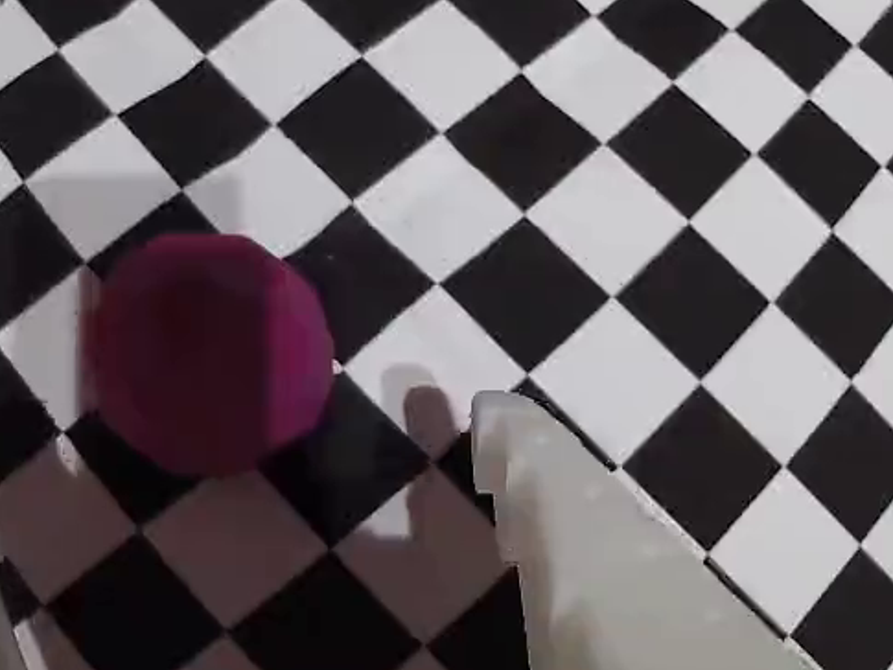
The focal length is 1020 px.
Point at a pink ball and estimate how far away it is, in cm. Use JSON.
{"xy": [208, 352], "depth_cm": 12.4}
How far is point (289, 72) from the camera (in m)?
0.176
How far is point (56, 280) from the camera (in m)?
0.159
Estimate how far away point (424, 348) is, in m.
0.155
